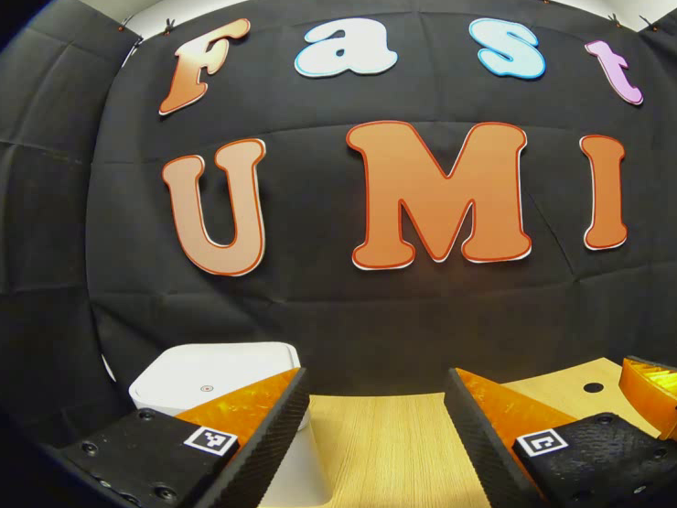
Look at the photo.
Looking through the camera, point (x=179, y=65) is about 41.6 cm away.
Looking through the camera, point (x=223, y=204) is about 43.7 cm away.
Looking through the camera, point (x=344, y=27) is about 35.5 cm away.
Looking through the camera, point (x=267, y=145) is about 39.9 cm away.
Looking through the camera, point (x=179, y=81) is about 42.3 cm away.
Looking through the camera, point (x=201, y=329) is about 47.2 cm away.
